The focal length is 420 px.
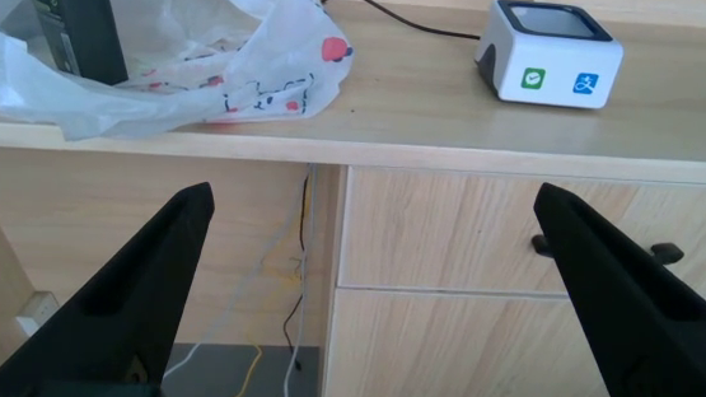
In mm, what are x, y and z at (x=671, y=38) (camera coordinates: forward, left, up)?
(648, -487, 245)

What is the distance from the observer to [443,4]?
27.81 inches

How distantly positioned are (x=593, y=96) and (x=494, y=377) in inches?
12.70

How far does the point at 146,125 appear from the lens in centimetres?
22.7

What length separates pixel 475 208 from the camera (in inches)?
13.09

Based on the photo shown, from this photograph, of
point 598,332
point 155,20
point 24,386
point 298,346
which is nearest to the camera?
point 24,386

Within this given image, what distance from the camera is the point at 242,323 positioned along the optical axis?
3.693ft

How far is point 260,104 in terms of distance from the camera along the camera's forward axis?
29.5 cm

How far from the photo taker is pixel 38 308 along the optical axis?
106.4 cm

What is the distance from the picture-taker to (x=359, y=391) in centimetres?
48.9

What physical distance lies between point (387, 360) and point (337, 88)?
0.295m

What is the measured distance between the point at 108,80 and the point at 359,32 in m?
0.300

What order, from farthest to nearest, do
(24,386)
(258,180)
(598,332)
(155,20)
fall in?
(258,180) → (155,20) → (598,332) → (24,386)

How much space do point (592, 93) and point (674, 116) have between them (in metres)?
0.090

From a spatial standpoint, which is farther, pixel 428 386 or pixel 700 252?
pixel 428 386

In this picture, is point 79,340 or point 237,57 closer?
point 79,340

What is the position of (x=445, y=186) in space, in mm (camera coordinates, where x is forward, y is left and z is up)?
(319, -70, 9)

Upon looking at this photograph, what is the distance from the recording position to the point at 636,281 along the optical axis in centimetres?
9.1

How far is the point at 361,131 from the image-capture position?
0.306 m

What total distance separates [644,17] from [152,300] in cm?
92.2

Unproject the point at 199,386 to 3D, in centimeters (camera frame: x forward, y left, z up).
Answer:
(107.2, 40.7, -49.7)

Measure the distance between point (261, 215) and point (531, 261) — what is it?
64.4 centimetres
